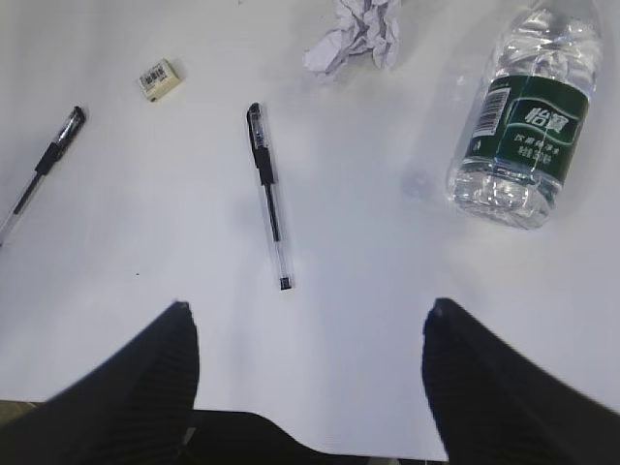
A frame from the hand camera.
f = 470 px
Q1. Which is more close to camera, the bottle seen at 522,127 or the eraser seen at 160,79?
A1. bottle

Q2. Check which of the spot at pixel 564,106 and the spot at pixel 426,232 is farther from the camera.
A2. spot at pixel 426,232

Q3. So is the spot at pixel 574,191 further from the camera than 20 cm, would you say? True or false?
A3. True

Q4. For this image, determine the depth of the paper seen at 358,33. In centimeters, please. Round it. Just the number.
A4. 34

